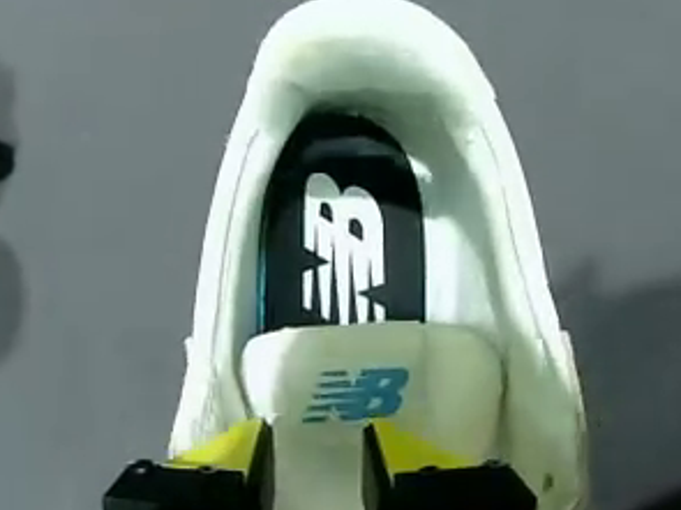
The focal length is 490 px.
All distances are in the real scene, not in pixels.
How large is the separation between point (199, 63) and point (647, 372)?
26.1 centimetres

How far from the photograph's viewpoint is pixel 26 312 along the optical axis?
0.21m

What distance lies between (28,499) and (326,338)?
0.705 ft

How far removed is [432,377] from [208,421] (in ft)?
0.19

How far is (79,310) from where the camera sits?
21.1cm

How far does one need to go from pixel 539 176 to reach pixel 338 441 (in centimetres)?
14.9

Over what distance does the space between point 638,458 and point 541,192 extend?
0.14 m

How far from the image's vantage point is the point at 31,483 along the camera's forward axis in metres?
0.20

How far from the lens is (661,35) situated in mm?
208

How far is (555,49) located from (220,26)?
16.9 cm

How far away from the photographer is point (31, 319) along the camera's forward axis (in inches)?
8.37

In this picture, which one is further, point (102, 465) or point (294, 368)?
point (102, 465)

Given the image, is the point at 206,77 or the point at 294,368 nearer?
the point at 294,368

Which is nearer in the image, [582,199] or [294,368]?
[294,368]

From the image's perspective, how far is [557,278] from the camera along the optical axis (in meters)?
0.20

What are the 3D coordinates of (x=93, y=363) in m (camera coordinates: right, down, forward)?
(-0.117, 0.052, 0.208)

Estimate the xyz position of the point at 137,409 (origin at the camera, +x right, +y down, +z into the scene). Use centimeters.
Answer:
(-9.3, 7.1, 20.4)

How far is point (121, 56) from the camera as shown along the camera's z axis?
22.7 centimetres

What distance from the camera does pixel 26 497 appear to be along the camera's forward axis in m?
0.20

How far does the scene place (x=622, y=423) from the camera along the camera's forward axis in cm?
18.7

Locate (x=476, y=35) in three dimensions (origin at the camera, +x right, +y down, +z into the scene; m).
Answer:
(0.066, -0.106, 0.214)
